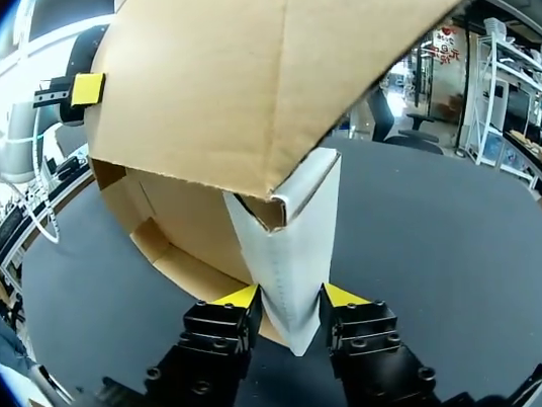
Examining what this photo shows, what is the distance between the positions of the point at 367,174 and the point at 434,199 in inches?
4.60

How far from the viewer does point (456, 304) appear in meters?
0.119

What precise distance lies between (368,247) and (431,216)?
11.2 centimetres

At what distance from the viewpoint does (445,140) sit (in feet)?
7.575

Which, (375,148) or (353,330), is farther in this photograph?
(375,148)

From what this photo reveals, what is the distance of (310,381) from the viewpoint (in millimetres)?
107

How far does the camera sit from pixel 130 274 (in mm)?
206

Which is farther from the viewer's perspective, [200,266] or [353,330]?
[200,266]

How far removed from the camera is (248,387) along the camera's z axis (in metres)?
0.108

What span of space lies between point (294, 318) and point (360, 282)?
99mm

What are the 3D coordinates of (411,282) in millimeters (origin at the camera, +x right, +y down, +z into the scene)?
(126, 72, 153)

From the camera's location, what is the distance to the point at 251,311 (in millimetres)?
85

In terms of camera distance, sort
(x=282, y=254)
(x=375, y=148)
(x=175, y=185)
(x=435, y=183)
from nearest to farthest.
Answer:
(x=282, y=254) → (x=175, y=185) → (x=435, y=183) → (x=375, y=148)

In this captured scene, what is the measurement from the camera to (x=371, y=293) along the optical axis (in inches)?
6.14

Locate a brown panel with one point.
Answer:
[241,69]

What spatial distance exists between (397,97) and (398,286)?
501.0 centimetres

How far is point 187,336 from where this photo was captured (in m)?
0.068

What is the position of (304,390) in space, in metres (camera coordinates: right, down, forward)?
(0.019, 0.126, 0.102)
